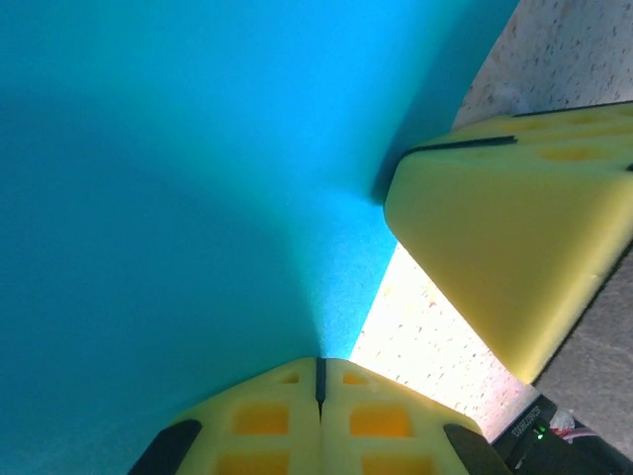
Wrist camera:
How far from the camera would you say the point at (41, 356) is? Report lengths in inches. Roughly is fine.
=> 2 in
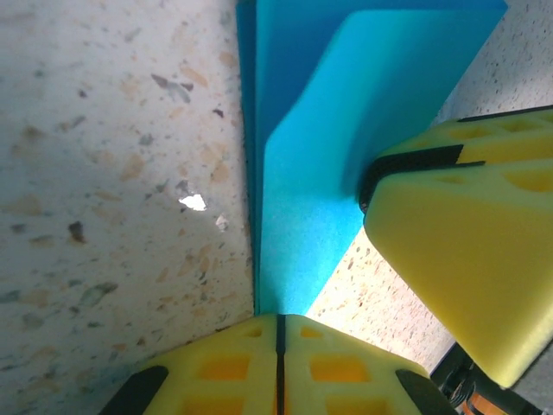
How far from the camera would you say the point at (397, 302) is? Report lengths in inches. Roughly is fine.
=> 6 in
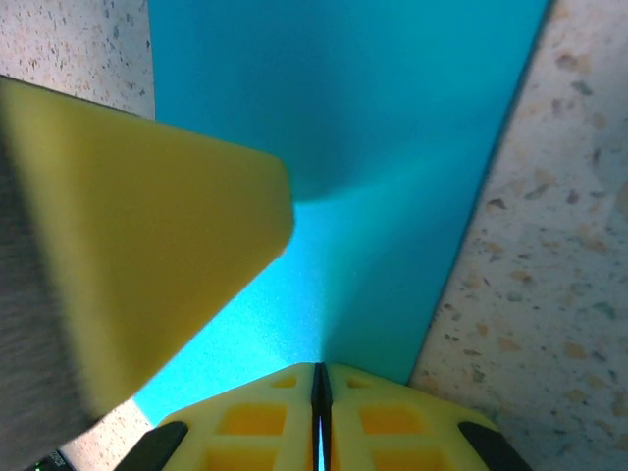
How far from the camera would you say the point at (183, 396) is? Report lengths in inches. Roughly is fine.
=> 6 in
